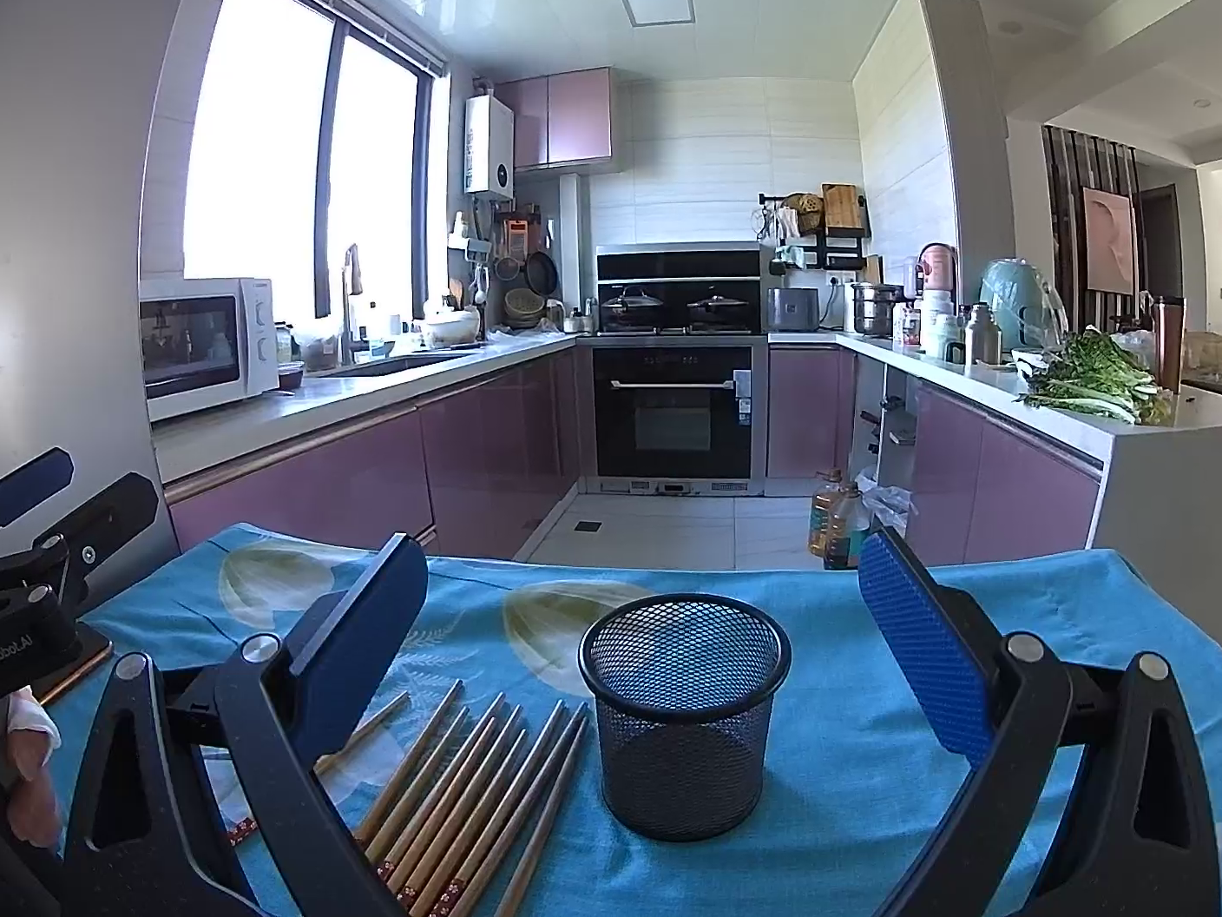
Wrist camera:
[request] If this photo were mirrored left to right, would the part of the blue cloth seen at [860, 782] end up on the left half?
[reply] yes
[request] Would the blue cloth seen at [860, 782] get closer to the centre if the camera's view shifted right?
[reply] yes
